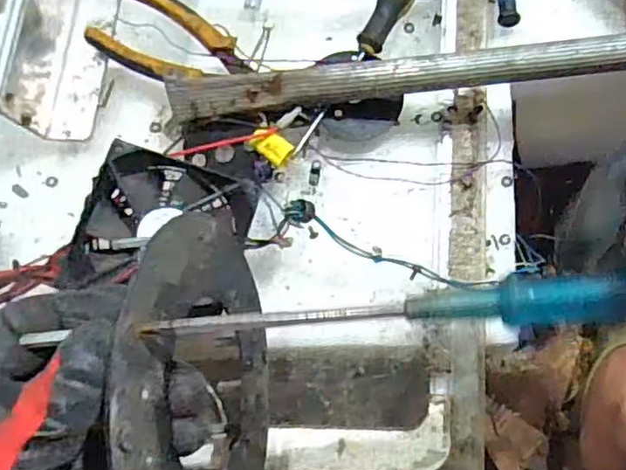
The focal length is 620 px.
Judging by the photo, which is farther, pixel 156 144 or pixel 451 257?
pixel 156 144

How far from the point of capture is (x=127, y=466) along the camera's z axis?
0.264 metres

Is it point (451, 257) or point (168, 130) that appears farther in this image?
point (168, 130)

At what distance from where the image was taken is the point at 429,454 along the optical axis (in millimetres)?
394

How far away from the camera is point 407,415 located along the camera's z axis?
40.1 centimetres

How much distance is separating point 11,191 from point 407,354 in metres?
0.298

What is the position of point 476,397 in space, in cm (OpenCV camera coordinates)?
(10.9, 10.8, 40.5)

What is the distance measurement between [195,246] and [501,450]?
1.403 feet

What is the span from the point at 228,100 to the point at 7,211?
0.171m

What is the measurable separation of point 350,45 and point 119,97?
17.7 centimetres

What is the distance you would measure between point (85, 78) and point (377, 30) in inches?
8.59

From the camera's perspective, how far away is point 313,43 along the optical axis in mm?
467

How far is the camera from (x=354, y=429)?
0.408m

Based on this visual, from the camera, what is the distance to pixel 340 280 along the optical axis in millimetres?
431

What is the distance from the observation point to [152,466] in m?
0.280

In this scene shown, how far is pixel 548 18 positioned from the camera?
449 millimetres

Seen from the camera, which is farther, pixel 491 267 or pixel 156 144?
pixel 156 144

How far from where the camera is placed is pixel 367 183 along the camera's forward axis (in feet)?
1.451

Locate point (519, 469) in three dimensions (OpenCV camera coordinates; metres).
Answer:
(0.210, 0.236, 0.614)

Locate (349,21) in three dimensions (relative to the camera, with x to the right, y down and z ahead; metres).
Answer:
(0.029, -0.163, 0.466)

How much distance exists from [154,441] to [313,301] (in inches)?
6.51
